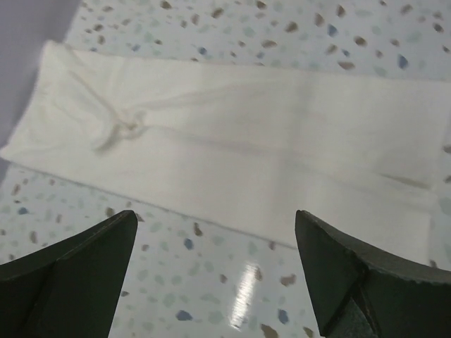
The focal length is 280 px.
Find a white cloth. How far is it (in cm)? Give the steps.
Position in the image: (237, 147)
Opposite edges: (214, 221), (233, 66)
Size in pixels = sqrt((233 - 214)**2 + (221 - 66)**2) = 156 px
Actual size ~ 22.8 cm
Depth = focal length * actual size / size in pixels = 280 * 22.8 / 156 = 40.9 cm
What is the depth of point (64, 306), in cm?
8.3
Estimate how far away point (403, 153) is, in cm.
32.0
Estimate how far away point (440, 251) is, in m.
0.289
